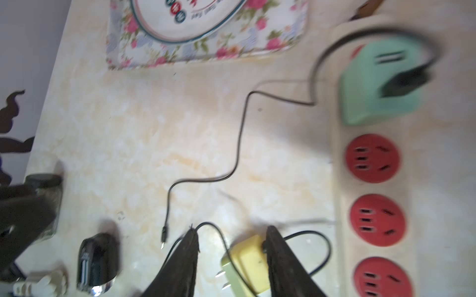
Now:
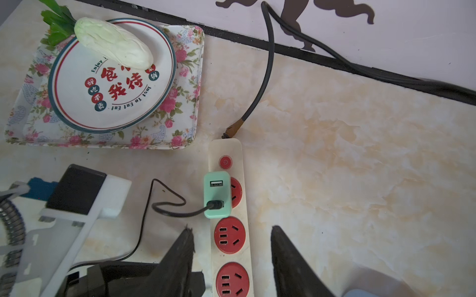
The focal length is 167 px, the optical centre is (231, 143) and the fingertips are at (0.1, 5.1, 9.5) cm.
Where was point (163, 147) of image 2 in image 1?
[258, 52]
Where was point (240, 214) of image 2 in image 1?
[390, 131]
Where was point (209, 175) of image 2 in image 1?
[373, 47]
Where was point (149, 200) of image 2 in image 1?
[243, 122]
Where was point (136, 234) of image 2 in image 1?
[232, 156]
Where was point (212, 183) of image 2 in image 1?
[378, 60]
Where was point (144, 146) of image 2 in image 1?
[234, 55]
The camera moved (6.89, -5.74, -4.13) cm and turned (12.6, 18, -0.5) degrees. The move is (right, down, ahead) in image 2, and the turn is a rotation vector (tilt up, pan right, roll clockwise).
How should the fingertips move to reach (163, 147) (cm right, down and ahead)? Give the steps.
Match in image 1: (258, 52)
Lens distortion: small, but non-square pixels can throw off triangulation
Estimated depth ≈ 24.5 cm
Right of the camera = (x − centre x) × depth / focal length = (163 − 231) × 24.5 / 167 = -10.0 cm
Down from the camera = (y − centre y) × depth / focal length = (147 − 143) × 24.5 / 167 = 0.6 cm
Offset = (right, down, depth) − fingertips = (-10.0, 0.6, 24.5) − (0.1, 5.1, 9.5) = (-10.1, -4.5, 15.0) cm
If I closed now, would that point be between the fingertips? no
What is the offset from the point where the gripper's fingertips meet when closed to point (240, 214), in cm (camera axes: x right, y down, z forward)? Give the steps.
Match in image 1: (390, 131)
Lens distortion: small
Without the rotation = (390, 131) rotated by (-12.6, -18, 0.5) degrees = (312, 168)
Shift in x = 312 − 240 = 72 px
Pixels from centre = 312 − 231 = 81 px
Depth = (focal length × move right − pixels from centre × move ahead) / shift = (167 × 6.89 − 81 × (-4.13)) / 72 = (1150.63 − (-334.53)) / 72 = 1485.16 / 72 = 20.6 cm
Right of the camera ≈ 1.0 cm
Down from the camera ≈ 8.3 cm
Offset = (right, down, depth) − fingertips = (1.0, 8.3, 20.6) − (0.1, 5.1, 9.5) = (0.9, 3.2, 11.1) cm
If I closed now, would that point be between the fingertips? no
